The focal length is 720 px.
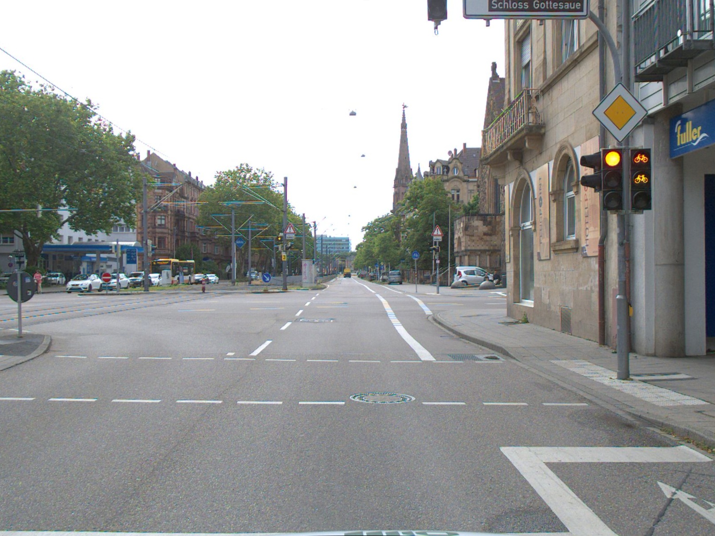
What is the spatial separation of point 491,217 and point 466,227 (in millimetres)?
2712

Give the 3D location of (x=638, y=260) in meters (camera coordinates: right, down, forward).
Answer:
(4.94, -0.13, 12.62)

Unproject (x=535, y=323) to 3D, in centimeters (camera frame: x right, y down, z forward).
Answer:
(454, 136, 1840)

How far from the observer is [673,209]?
12.1 m

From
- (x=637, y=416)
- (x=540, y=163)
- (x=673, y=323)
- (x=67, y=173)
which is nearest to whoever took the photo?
(x=637, y=416)

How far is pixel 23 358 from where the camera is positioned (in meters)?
11.6

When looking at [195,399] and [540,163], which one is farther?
[540,163]

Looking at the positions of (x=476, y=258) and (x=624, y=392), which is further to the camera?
(x=476, y=258)

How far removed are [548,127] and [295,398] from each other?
11.4 meters

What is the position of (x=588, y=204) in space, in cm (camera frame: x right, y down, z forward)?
(465, -121, 1449)

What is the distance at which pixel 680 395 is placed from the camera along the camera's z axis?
8.52 meters

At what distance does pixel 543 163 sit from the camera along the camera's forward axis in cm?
1788

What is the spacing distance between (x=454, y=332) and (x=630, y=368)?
336 inches

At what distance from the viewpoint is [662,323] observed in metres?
12.1

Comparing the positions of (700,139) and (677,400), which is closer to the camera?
(677,400)

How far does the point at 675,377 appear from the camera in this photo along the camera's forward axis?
9926 mm

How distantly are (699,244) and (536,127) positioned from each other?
6159 mm

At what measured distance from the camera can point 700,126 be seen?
11087 millimetres

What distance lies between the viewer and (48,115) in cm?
6651

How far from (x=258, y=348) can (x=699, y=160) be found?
8605 millimetres

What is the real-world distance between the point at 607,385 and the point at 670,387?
0.82 m

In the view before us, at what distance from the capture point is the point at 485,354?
13.2m

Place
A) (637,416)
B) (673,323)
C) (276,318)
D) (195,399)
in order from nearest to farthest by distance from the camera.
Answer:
(637,416) → (195,399) → (673,323) → (276,318)
